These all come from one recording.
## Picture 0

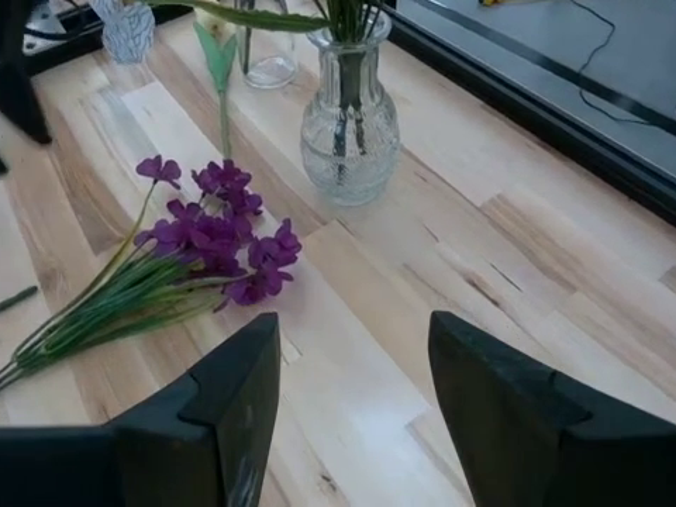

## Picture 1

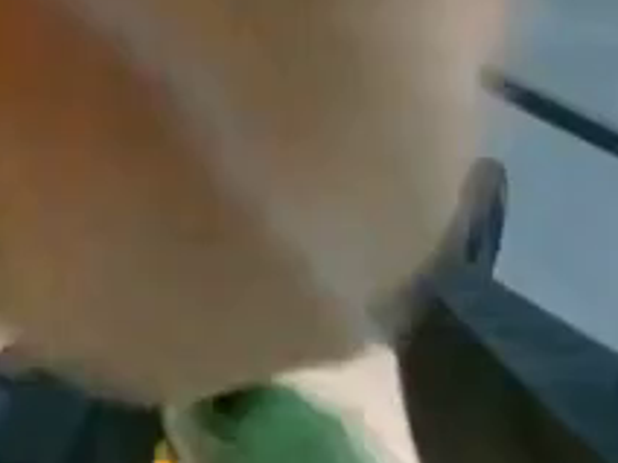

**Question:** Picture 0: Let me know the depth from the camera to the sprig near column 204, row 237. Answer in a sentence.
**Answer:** The sprig near column 204, row 237 appears at a camera distance of 27.6 centimetres.

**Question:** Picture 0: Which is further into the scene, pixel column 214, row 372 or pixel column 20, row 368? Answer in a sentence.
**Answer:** Between pixel column 214, row 372 and pixel column 20, row 368, the one lying at greater depth is pixel column 20, row 368.

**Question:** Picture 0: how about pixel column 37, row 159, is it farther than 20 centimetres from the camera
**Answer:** yes

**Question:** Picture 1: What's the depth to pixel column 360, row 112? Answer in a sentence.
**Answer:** From where the picture was taken, pixel column 360, row 112 is about 6.7 centimetres away.

